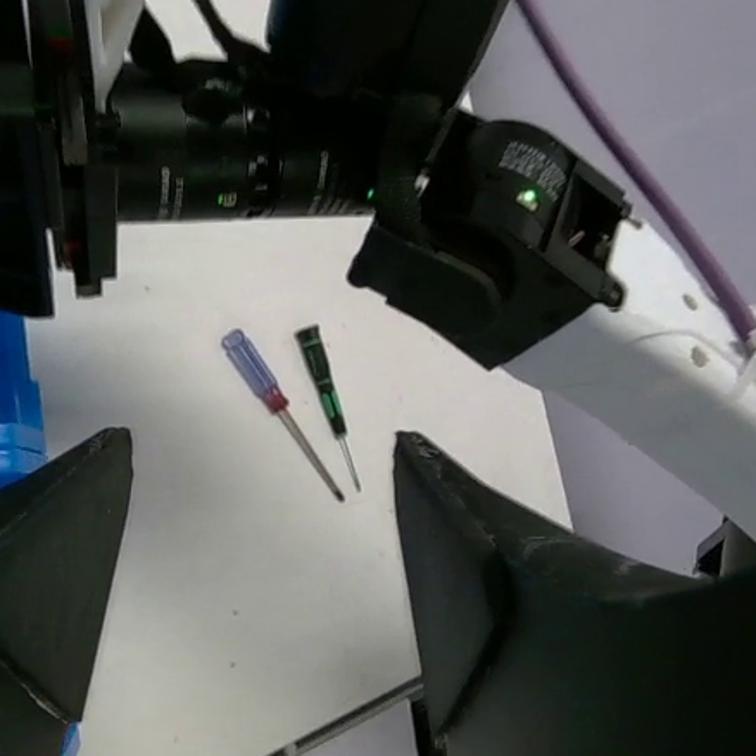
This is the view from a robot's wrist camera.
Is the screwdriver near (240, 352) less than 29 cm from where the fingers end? No
